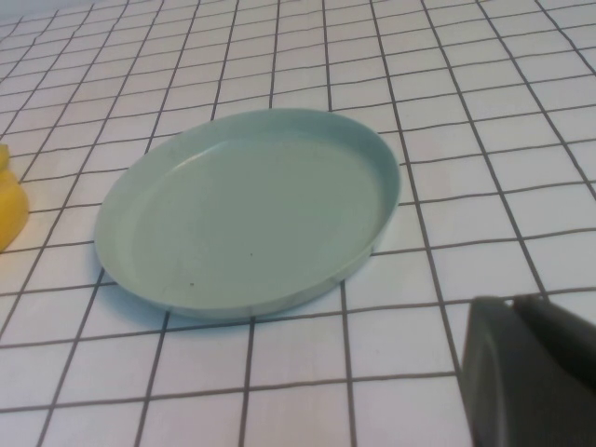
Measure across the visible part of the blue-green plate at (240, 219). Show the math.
Actual size ≈ 19.5 cm
Edges: (96, 250), (398, 179)
Size in the image = √((398 - 96)² + (250 - 179)²) = 310 px
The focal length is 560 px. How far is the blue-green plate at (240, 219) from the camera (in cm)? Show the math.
Distance = focal length × actual size / size in the image = 560 × 19.5 / 310 = 35.2 cm
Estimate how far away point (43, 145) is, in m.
0.519
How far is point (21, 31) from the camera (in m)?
0.778
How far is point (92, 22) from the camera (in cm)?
75.8
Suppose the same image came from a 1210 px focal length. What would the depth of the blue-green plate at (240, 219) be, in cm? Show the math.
Distance = focal length × actual size / size in the image = 1210 × 19.5 / 310 = 76.1 cm
